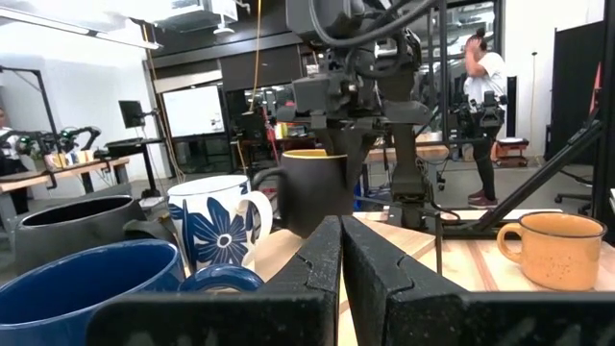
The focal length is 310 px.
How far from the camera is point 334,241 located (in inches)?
3.27

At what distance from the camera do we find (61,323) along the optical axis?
134mm

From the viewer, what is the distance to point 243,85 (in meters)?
4.902

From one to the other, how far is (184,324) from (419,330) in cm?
3.4

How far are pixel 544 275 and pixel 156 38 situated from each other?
581.1 centimetres

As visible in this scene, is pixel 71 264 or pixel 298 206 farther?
pixel 298 206

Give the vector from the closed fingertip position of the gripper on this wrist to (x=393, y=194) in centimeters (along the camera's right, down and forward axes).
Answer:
(17.5, 2.2, 58.3)

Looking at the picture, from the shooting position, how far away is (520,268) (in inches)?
22.26

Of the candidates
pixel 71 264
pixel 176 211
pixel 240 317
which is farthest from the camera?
pixel 176 211

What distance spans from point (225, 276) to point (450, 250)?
59.8 cm

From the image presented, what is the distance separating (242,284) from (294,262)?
5.56 inches

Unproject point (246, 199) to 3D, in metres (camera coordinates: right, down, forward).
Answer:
(-0.059, 0.022, 0.288)

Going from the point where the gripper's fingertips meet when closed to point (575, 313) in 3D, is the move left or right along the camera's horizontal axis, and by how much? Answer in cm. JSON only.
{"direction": "right", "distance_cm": 2.0}

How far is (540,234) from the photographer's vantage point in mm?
484

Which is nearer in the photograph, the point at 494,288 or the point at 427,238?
the point at 427,238

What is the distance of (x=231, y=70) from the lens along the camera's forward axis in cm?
489.4

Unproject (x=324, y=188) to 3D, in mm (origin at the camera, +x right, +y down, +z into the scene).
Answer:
(18, 16, 398)

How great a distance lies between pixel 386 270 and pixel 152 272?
19.3 centimetres

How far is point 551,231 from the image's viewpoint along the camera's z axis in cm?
52.8

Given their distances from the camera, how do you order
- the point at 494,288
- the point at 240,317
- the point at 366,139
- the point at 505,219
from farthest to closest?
1. the point at 505,219
2. the point at 494,288
3. the point at 366,139
4. the point at 240,317

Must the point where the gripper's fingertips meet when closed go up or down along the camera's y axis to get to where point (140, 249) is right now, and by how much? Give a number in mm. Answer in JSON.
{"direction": "down", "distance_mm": 31}

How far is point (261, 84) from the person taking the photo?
192.16 inches

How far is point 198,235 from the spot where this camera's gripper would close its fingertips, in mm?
196

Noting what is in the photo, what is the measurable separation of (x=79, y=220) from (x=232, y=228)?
0.371 ft

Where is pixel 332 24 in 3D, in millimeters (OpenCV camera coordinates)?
(23, -161, 328)

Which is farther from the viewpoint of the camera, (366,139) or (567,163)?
(567,163)

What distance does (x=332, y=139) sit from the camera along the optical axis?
1.336 feet
